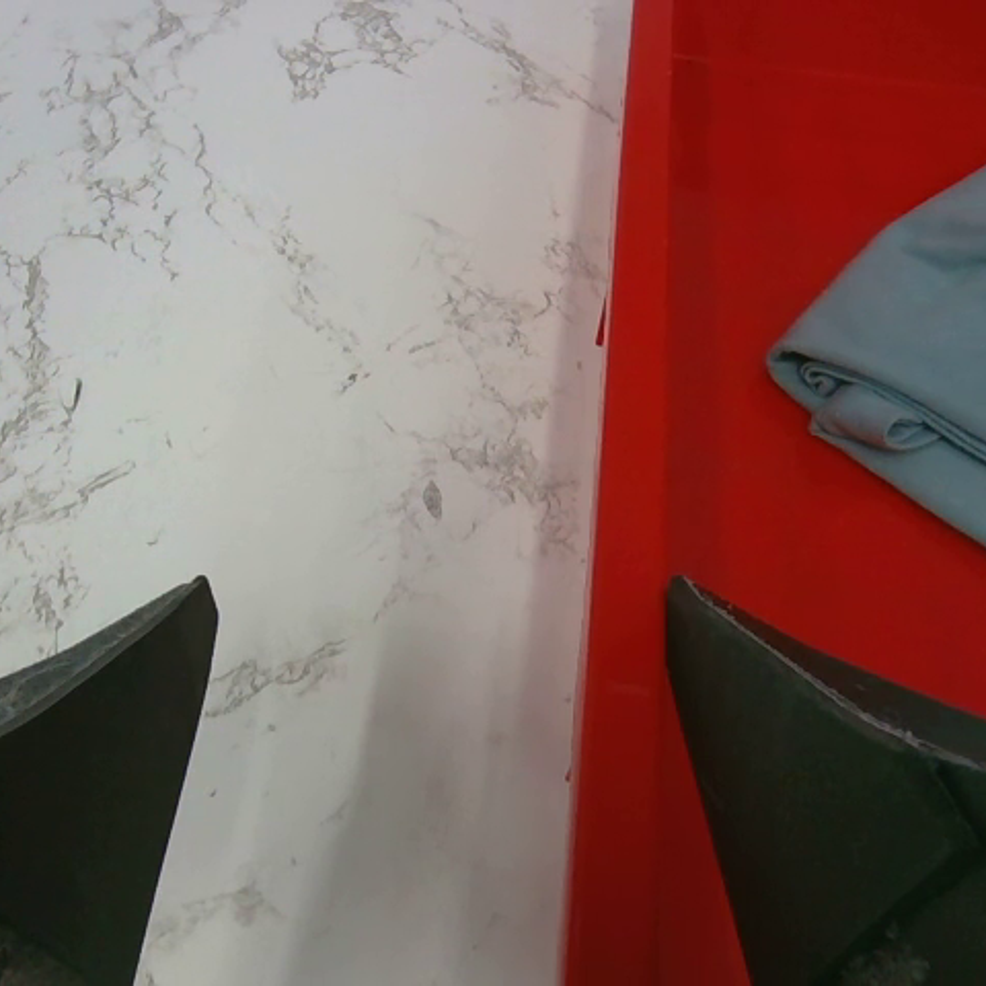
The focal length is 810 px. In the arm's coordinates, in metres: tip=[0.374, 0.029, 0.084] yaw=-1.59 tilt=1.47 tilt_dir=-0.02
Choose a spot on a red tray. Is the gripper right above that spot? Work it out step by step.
Red tray: at (793, 122)
Going straight down, the gripper lands at: (429, 737)
Offset right in the picture: about 0.161 m
Offset up in the picture: about 0.270 m
Picture right, in the arm's axes = (cos(yaw), sin(yaw)) = (cos(-1.59), sin(-1.59)) = (-0.019, -1.000)
Picture up, in the arm's axes = (-sin(yaw), cos(yaw)) = (1.000, -0.019)
Move = offset right * picture right + offset up * picture up = 0.161 * (-0.019, -1.000) + 0.270 * (1.000, -0.019) = (0.267, -0.166) m
Goal = tip + move = (0.374, 0.029) + (0.267, -0.166) = (0.641, -0.137) m
Length of the move = sqrt(0.267^2 + (-0.166)^2) = 0.314 m
Lined up (within 0.02 m)? 0.314 >= 0.02, so no
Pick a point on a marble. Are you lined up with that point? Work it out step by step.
Marble: at (183, 288)
Going straight down, the gripper lands at: (429, 737)
Offset right in the picture: about -0.091 m
Offset up in the picture: about 0.164 m
Picture right, in the arm's axes = (cos(yaw), sin(yaw)) = (cos(-1.59), sin(-1.59)) = (-0.019, -1.000)
Picture up, in the arm's axes = (-sin(yaw), cos(yaw)) = (1.000, -0.019)
Move = offset right * picture right + offset up * picture up = -0.091 * (-0.019, -1.000) + 0.164 * (1.000, -0.019) = (0.166, 0.088) m
Goal = tip + move = (0.374, 0.029) + (0.166, 0.088) = (0.540, 0.117) m
Length of the move = sqrt(0.166^2 + 0.088^2) = 0.188 m
Lined up (within 0.02 m)? 0.188 >= 0.02, so no
